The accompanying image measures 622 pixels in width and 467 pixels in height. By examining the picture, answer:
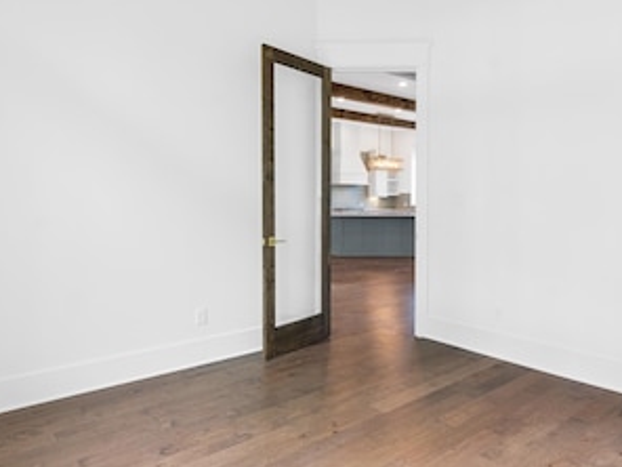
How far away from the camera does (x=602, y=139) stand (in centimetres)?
288

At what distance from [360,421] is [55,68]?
259 cm

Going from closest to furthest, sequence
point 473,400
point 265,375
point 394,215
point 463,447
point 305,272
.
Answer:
point 463,447, point 473,400, point 265,375, point 305,272, point 394,215

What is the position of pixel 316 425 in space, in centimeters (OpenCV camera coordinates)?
(6, 97, 270)

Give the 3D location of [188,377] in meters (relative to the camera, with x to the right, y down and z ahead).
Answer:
(-0.74, 0.90, 3.47)

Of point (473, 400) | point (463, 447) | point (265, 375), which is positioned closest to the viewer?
point (463, 447)

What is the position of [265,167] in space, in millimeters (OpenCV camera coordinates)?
(-290, -488, 3669)

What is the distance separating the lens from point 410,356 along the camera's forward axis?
368cm

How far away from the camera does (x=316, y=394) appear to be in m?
3.10

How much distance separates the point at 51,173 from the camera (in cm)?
309

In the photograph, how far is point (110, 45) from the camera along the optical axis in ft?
10.5

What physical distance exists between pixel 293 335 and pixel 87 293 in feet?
4.71

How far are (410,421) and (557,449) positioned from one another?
72cm

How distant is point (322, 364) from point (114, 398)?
4.17 ft

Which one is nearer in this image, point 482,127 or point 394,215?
point 482,127

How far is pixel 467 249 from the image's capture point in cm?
375

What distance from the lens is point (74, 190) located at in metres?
3.18

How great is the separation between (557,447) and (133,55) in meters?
3.25

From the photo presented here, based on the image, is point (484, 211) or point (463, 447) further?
point (484, 211)

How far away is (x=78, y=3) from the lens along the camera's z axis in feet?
10.1

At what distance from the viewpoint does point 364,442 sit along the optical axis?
2501mm

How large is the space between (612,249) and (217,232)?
8.60 feet
